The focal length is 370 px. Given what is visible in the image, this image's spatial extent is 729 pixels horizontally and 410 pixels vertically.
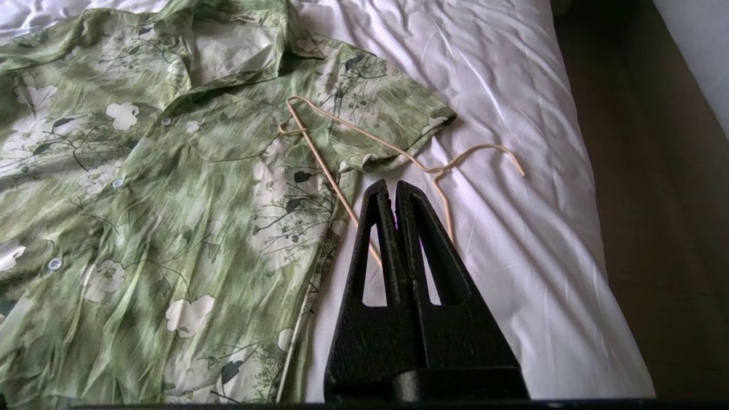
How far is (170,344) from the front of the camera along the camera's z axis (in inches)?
12.97

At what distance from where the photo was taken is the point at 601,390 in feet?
1.047

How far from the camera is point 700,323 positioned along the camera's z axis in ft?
3.256

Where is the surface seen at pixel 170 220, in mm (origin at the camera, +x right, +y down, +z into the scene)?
(-218, 16, 404)

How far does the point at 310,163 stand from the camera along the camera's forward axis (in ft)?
1.462

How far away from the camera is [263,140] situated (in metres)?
0.465

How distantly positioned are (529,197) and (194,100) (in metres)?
0.453

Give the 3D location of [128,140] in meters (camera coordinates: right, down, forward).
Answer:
(-0.301, -0.084, 0.459)

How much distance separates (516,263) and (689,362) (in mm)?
953

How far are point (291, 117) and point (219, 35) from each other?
0.226 metres

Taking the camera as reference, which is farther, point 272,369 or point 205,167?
point 205,167

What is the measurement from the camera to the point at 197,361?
32.4 cm

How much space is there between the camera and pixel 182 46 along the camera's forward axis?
1.809 feet

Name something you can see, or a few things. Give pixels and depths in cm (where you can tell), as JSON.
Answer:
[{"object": "shirt", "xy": [160, 200], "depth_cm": 41.7}, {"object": "hanger", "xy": [339, 190]}]

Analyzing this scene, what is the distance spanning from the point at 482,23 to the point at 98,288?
0.654m

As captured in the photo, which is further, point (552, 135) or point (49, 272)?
point (552, 135)

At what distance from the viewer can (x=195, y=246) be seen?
0.383 metres

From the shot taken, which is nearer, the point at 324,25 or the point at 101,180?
the point at 101,180
